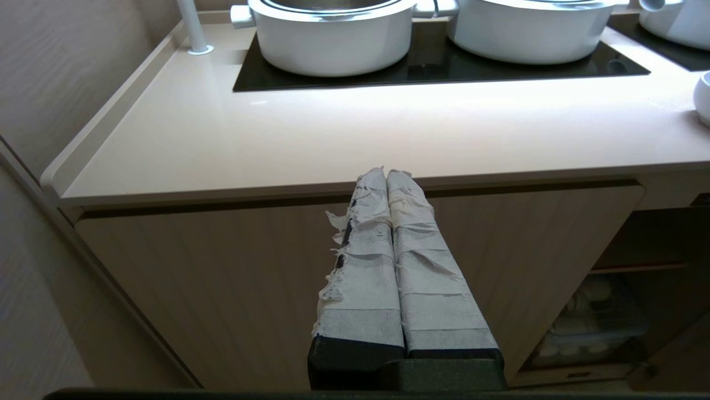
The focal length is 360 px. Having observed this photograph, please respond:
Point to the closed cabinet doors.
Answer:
(221, 277)

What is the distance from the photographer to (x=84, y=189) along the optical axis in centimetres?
48.4

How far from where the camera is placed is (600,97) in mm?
652

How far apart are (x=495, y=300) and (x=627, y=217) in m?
0.278

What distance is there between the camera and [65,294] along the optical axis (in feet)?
1.923

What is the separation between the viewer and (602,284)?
3.788 ft

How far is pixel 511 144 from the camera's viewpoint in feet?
1.784

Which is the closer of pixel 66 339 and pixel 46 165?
pixel 46 165

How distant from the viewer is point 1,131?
0.464m

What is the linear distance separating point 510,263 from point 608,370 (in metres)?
0.860

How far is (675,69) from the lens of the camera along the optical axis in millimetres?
735

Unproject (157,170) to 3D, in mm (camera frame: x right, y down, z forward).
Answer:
(-282, -52, 509)

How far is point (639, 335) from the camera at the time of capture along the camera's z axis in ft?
3.368

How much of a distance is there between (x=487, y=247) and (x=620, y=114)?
32.0 cm

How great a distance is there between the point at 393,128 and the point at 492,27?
0.343m

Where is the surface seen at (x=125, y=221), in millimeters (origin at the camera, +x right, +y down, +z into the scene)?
(-323, 19, 503)

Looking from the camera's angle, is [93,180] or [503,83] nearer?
[93,180]
